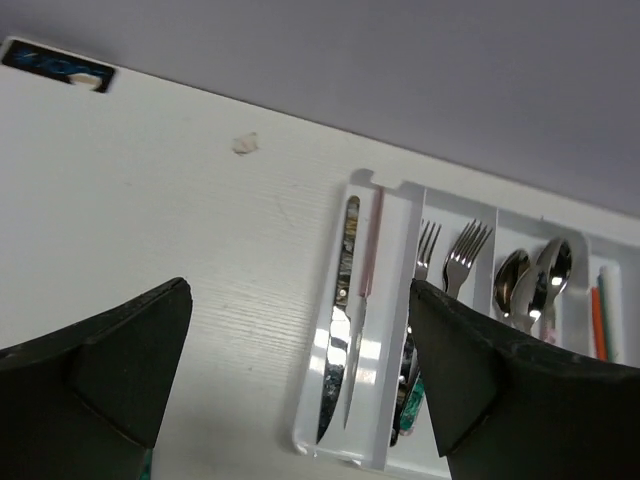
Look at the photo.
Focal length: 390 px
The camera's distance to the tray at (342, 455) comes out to 33.5 cm.
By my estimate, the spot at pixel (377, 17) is 30.5 cm from the camera.
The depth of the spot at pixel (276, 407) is 34.2 cm.
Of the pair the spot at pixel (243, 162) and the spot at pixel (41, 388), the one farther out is the spot at pixel (243, 162).
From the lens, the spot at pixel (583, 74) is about 31.2 cm away.
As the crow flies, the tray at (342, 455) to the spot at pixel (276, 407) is 7.0 cm.
